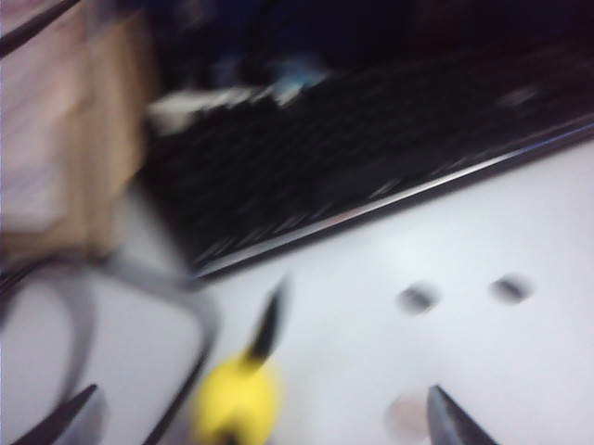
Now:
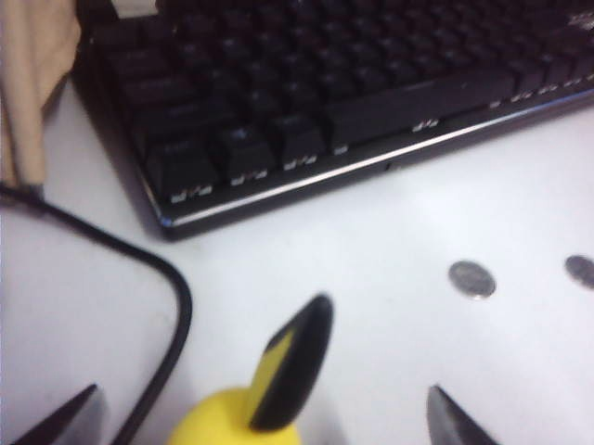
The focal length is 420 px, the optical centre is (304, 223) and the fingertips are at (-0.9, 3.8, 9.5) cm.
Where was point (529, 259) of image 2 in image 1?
[464, 281]
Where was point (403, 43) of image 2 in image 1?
[360, 135]
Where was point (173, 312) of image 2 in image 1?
[199, 338]
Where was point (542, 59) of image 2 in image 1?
[470, 135]
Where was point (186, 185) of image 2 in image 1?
[208, 248]
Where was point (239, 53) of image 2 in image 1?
[245, 155]
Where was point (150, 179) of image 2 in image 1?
[183, 246]
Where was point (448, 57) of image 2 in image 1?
[395, 141]
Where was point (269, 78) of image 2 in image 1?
[264, 170]
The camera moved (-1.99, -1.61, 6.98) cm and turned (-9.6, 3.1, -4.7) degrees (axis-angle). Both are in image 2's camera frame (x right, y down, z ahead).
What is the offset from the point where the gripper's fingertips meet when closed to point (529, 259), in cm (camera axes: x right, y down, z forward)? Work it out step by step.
In image 1: (464, 281)
Lens distortion: small
With the camera's turn undone = (464, 281) rotated by (9.6, -3.1, 4.7) degrees = (435, 221)
Shift in x = 435 - 529 = -94 px
Pixels from centre = 435 - 304 = 131 px
Depth = (focal length * move right - pixels from centre * move ahead) / shift = (420 * (-1.99) - 131 * 6.98) / (-94) = (-835.8 - 914.38) / (-94) = -1750.18 / (-94) = 18.6 cm
Right of the camera = (x - centre x) * depth / focal length = (529 - 304) * 18.6 / 420 = 10.0 cm
Down from the camera = (y - centre y) * depth / focal length = (259 - 223) * 18.6 / 420 = 1.6 cm
Offset = (right, down, depth) - fingertips = (10.0, 1.6, 18.6) - (-0.9, 3.8, 9.5) = (10.9, -2.2, 9.1) cm
Between the fingers? no
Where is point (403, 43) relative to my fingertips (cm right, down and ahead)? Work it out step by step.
In image 1: (360, 135)
Lens distortion: small
With the camera's turn undone = (360, 135) rotated by (9.6, -3.1, 4.7) degrees = (349, 63)
Shift in x = 349 - 403 = -54 px
Pixels from centre = 349 - 304 = 45 px
Depth = (focal length * move right - pixels from centre * move ahead) / shift = (420 * (-1.99) - 45 * 6.98) / (-54) = (-835.8 - 314.1) / (-54) = -1149.9 / (-54) = 21.3 cm
Right of the camera = (x - centre x) * depth / focal length = (403 - 304) * 21.3 / 420 = 5.0 cm
Down from the camera = (y - centre y) * depth / focal length = (43 - 223) * 21.3 / 420 = -9.1 cm
Offset = (right, down, depth) - fingertips = (5.0, -9.1, 21.3) - (-0.9, 3.8, 9.5) = (5.9, -12.9, 11.8) cm
Between the fingers? no
